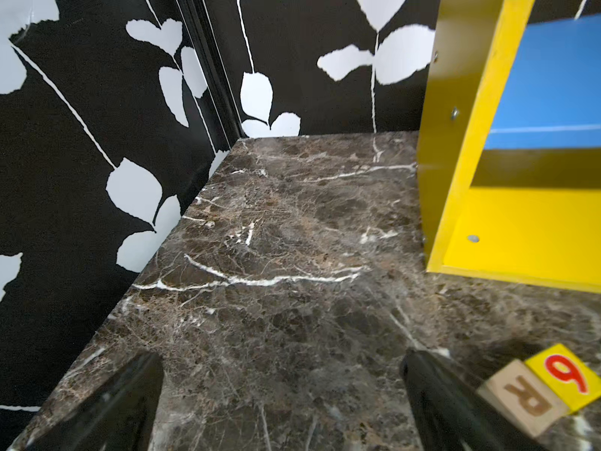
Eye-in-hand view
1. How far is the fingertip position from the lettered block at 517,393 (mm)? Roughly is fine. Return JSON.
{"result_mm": 169}
